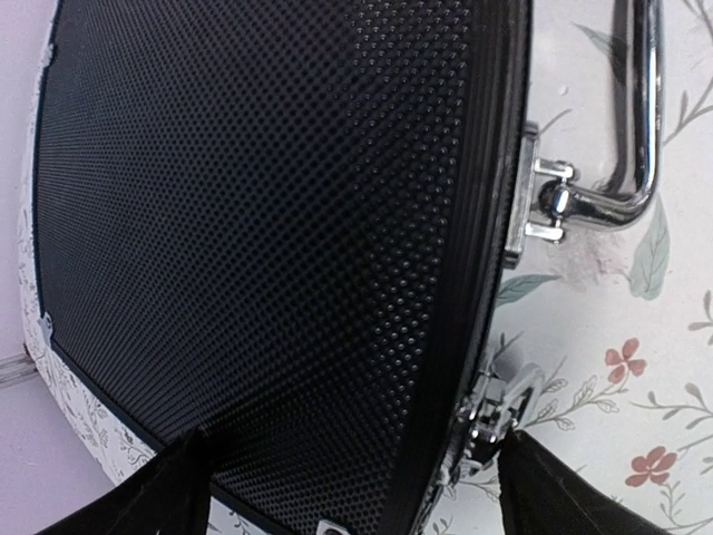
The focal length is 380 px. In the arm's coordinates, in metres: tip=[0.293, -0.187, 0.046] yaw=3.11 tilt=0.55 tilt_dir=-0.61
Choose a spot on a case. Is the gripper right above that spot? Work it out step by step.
Case: at (280, 223)
Going straight down, the gripper lands at: (354, 454)
Gap right in the image ≈ -0.007 m
Gap up in the image ≈ 0.062 m
Image right, in the arm's axes = (cos(yaw), sin(yaw)) = (cos(3.11), sin(3.11)) = (-1.000, 0.032)
Image up, in the arm's axes = (-sin(yaw), cos(yaw)) = (-0.032, -1.000)
Move = gap right · image right + gap up · image up = -0.007 · (-1.000, 0.032) + 0.062 · (-0.032, -1.000) = (0.005, -0.062) m
New position = tip + move = (0.293, -0.187) + (0.005, -0.062) = (0.298, -0.249) m
Distance to move = √(0.005² + (-0.062)²) = 0.062 m
Lined up (within 0.02 m)? 0.062 ≥ 0.02, so no
